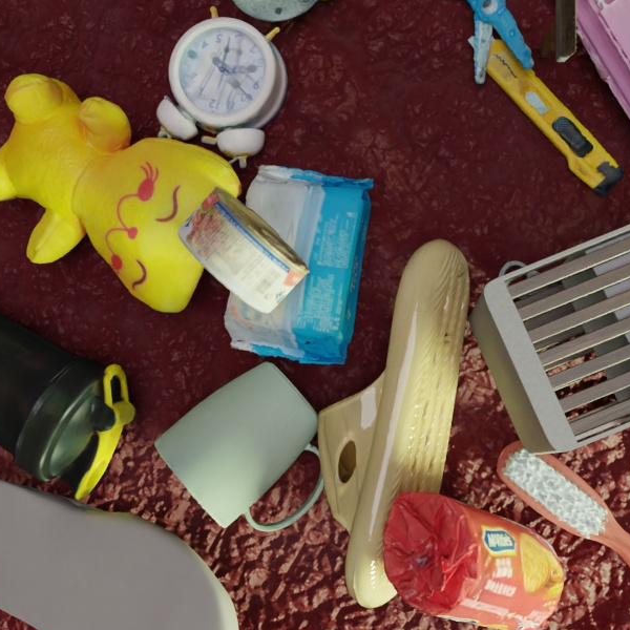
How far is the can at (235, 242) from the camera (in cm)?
65.3
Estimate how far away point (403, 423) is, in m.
0.657
